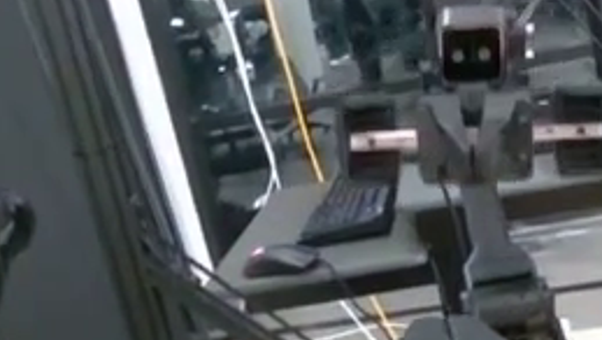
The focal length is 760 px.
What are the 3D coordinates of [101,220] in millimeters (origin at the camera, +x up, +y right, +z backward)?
(-49, -189, -744)

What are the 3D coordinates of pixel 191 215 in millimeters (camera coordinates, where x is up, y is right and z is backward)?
(-231, -528, -3811)

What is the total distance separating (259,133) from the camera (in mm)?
3855

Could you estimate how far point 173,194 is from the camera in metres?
3.795

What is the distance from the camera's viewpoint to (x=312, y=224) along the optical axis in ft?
4.206

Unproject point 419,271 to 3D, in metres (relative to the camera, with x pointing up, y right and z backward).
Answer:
(-0.150, 0.177, -1.090)

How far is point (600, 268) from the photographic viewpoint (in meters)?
3.054

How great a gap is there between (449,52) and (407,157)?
0.079 metres

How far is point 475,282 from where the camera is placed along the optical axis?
716 millimetres

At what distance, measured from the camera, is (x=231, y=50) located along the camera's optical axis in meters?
3.833

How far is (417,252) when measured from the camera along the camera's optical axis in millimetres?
1115

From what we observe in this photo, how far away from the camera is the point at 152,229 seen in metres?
0.766

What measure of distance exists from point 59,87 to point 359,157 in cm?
33.0

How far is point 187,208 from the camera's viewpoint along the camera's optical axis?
381.4 centimetres
